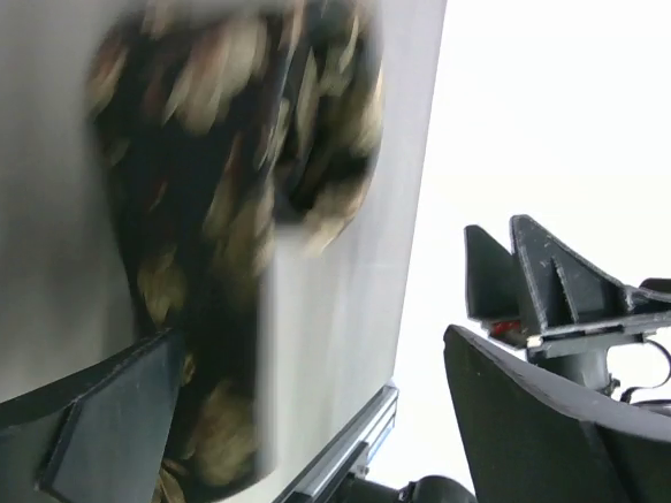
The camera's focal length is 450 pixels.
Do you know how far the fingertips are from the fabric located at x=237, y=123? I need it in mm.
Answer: 70 mm.
